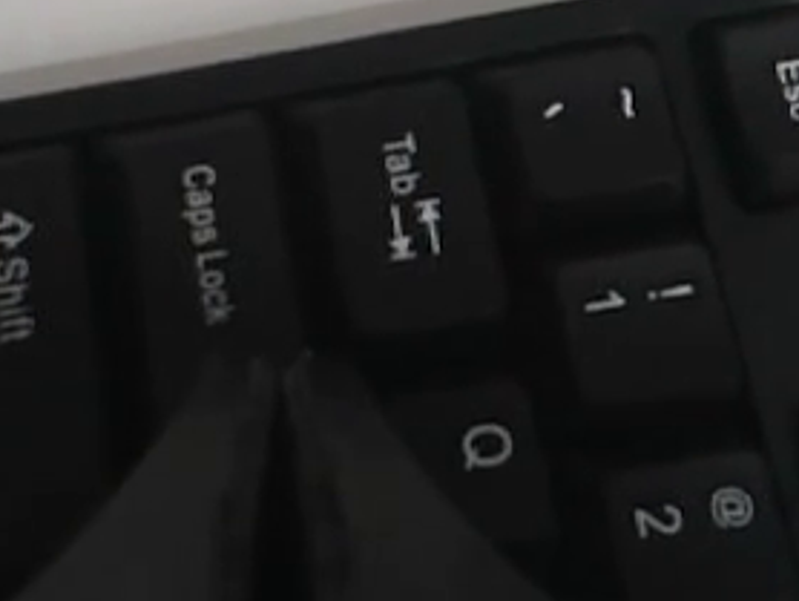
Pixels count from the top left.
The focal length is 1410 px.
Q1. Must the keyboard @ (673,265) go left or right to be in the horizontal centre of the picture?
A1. left

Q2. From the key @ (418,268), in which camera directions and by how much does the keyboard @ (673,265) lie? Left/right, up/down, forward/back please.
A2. right: 2.3 cm, then up: 0.0 cm, then back: 0.1 cm

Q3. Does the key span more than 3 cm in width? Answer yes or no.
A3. no

